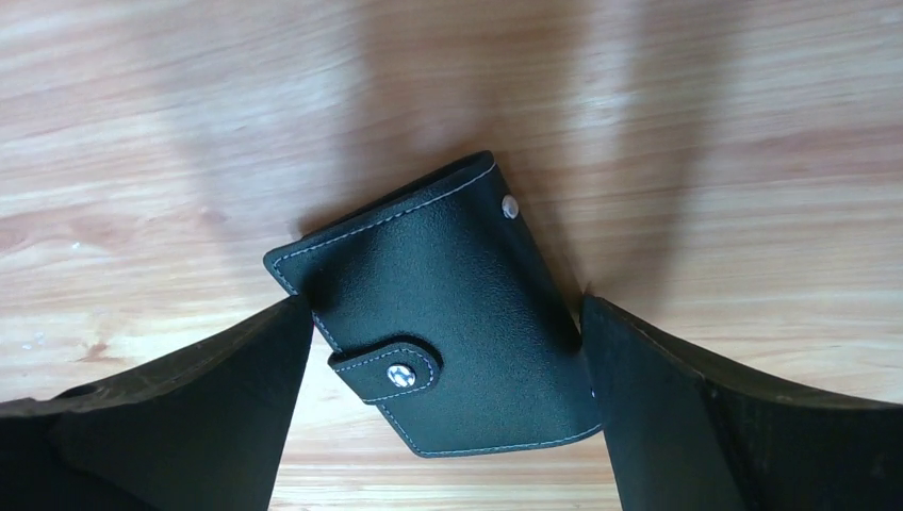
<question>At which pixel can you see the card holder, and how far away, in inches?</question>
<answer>(441,309), 5 inches</answer>
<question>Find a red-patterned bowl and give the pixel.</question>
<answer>I don't see a red-patterned bowl.</answer>
